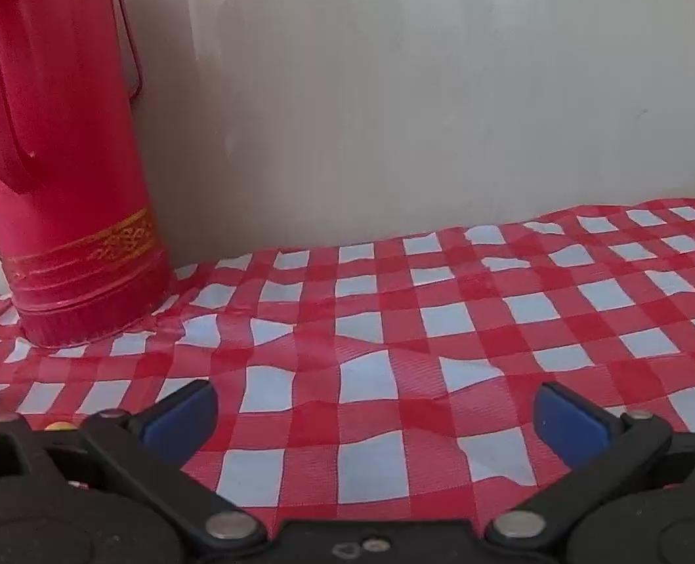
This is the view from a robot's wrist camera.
distance camera to the thermos seen at <60, 153> (millimeters)	287
distance camera to the spot at <434, 330> (millimeters)	292
distance camera to the spot at <568, 339> (millimeters)	262
distance camera to the spot at <562, 204> (millimeters)	443
